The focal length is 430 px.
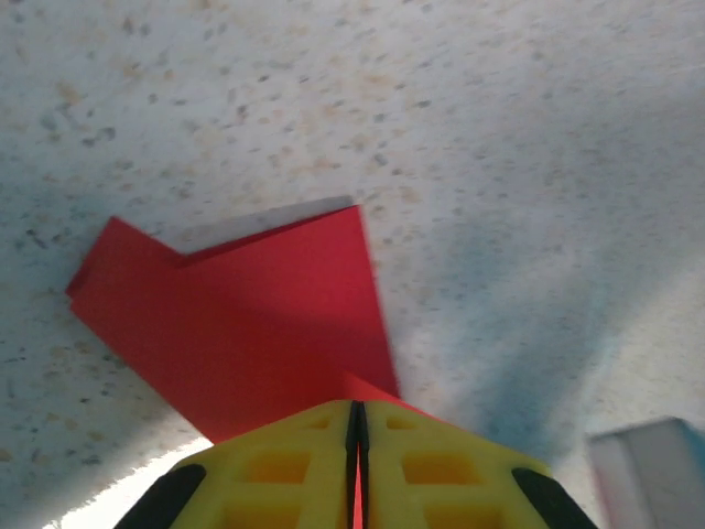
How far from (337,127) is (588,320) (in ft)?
0.572

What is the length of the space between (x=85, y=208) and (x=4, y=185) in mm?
13

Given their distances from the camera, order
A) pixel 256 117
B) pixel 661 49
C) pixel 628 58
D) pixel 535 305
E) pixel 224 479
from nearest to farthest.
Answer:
pixel 224 479 → pixel 256 117 → pixel 535 305 → pixel 628 58 → pixel 661 49

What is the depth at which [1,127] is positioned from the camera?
0.079 metres

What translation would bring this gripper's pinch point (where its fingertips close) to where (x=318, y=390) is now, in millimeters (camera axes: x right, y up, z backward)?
(-11, -1, -27)

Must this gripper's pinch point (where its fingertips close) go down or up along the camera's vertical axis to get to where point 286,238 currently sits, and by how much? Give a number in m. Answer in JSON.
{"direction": "up", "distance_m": 0.041}

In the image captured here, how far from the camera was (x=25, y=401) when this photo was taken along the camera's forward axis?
0.274ft

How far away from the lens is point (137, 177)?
0.093 metres

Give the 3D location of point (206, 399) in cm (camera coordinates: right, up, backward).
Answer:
(-3.5, -3.3, -10.2)

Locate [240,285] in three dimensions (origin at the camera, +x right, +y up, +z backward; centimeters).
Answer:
(-2.8, -0.5, -10.6)

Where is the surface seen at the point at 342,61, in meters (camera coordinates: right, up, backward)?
(-0.003, 0.058, -0.122)

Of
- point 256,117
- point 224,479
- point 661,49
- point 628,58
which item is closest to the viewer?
point 224,479

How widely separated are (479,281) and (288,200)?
0.285 ft

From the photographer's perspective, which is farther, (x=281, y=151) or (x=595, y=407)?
(x=595, y=407)

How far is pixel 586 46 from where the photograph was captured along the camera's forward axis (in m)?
0.204

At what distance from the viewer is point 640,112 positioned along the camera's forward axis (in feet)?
0.803

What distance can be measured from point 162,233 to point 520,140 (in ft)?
0.473

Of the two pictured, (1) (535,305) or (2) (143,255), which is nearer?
(2) (143,255)

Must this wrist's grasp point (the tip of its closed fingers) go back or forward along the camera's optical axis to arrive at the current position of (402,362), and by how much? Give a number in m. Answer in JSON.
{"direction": "forward", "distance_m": 0.050}

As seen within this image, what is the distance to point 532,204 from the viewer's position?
0.184 meters

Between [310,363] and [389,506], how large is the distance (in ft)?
0.217

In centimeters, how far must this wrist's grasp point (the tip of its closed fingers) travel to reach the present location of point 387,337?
4.8

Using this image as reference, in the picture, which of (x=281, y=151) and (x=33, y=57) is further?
(x=281, y=151)

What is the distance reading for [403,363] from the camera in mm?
144

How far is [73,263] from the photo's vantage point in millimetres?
87

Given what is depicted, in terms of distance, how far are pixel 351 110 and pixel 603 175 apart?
162mm

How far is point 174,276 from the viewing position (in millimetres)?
95
